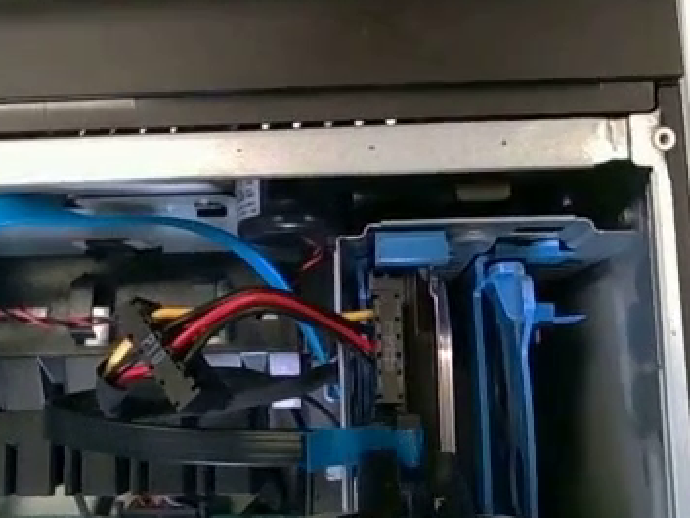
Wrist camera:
What distance separates point (272,194) from the camera (cm)? Return JSON. -> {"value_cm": 18.2}
I'd like to know the distance between point (620,108) and point (67,186). I need it in cm. Return JSON. -> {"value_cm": 12.0}
In this photo, does the disk near (446,378) lie less than 12 centimeters from the point the shot was taken from? Return JSON. -> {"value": false}
